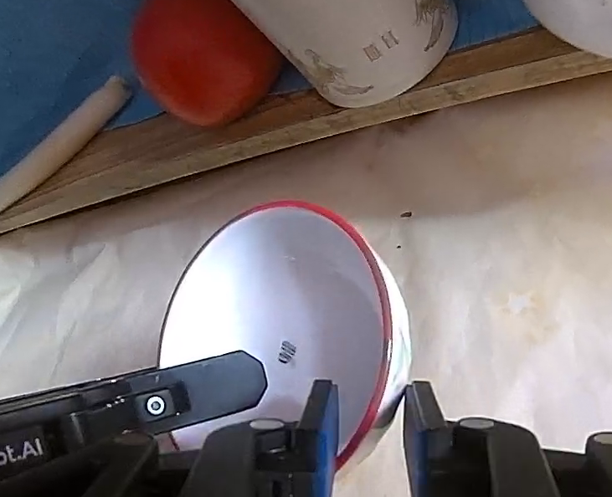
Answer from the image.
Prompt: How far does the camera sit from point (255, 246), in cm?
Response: 18.3cm

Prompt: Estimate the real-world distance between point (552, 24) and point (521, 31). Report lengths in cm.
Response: 2.8cm

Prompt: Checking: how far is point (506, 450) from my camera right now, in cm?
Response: 8.7cm

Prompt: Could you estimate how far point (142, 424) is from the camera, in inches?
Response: 6.4in

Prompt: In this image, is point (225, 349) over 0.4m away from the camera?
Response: no

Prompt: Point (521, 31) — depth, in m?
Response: 0.202m

